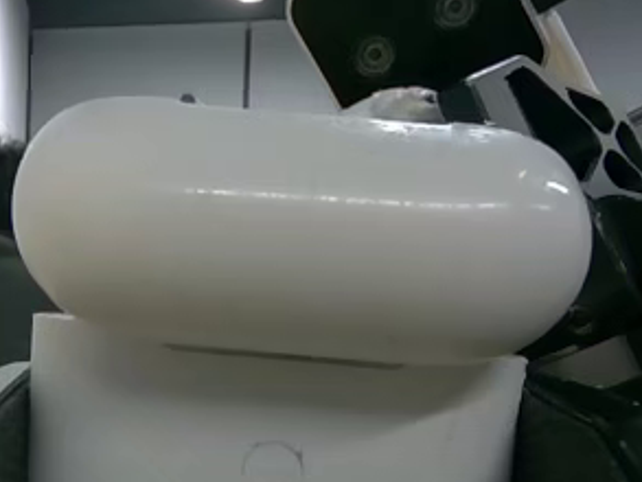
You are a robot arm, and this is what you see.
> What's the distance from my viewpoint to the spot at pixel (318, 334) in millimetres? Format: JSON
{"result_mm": 79}
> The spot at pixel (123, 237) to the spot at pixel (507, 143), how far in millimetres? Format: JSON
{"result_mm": 37}
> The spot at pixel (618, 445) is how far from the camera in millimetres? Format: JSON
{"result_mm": 77}
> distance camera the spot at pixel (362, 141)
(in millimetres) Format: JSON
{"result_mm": 80}
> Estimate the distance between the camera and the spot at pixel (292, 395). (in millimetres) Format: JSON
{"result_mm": 86}
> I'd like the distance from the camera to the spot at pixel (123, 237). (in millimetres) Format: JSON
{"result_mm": 73}
